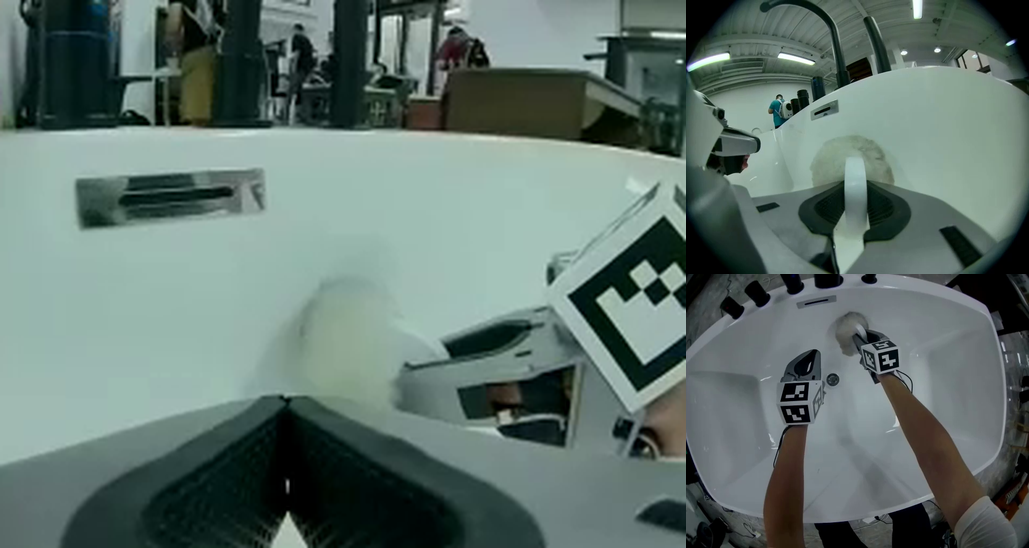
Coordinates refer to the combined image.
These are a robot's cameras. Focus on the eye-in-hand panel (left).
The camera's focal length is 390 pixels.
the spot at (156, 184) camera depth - 8 inches
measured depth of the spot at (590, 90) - 38 inches
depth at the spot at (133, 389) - 9 inches
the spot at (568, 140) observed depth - 39 inches
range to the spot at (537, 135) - 42 inches
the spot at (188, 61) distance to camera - 71 inches
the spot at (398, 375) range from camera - 10 inches
